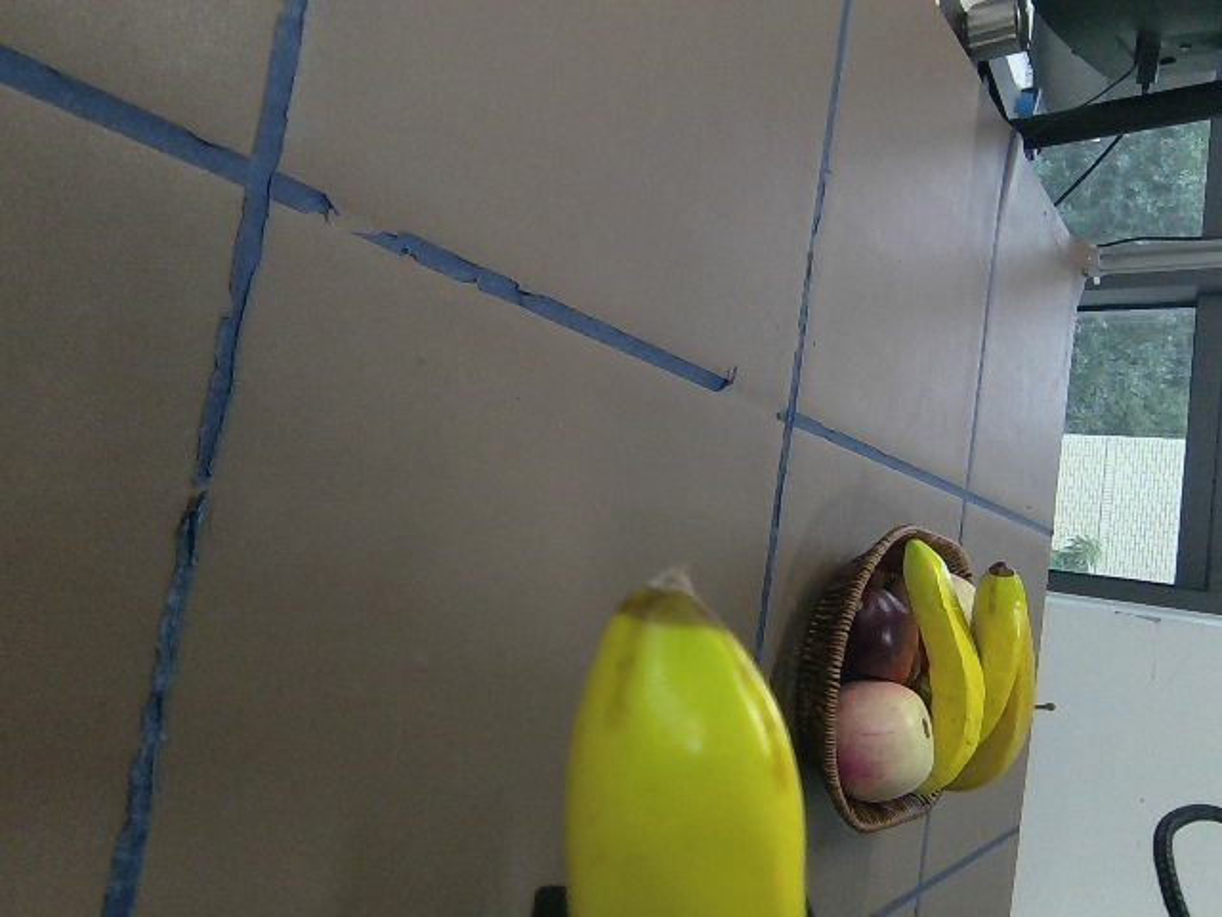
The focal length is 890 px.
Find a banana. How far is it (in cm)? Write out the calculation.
Position in the image: (957, 679)
Edges: (939, 555), (953, 778)
Size in the image = √((953 - 939)² + (778 - 555)²) = 223 px
Physical size ≈ 16.1 cm
Distance from the camera = focal length × physical size / size in the image = 890 × 16.1 / 223 = 64.3 cm
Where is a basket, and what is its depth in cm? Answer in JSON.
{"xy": [821, 650], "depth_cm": 60.6}
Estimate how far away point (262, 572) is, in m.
0.309
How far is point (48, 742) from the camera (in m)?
0.258
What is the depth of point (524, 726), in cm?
41.6
